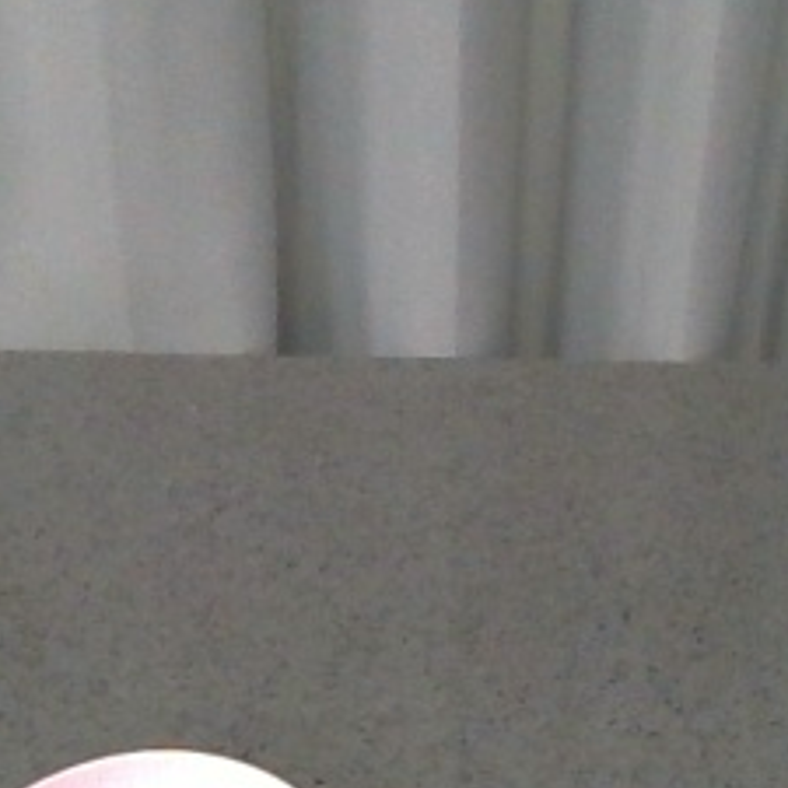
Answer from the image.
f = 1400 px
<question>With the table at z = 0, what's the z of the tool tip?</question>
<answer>29.5 centimeters.</answer>
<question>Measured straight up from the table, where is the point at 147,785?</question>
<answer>3.6 centimeters.</answer>
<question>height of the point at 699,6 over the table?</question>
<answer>17.9 centimeters.</answer>
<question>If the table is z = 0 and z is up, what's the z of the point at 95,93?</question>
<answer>14.0 centimeters.</answer>
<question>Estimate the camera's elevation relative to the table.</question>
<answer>36.5 centimeters.</answer>
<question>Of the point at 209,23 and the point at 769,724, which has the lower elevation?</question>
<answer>The point at 769,724.</answer>
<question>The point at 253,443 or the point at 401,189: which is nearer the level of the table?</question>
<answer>The point at 253,443.</answer>
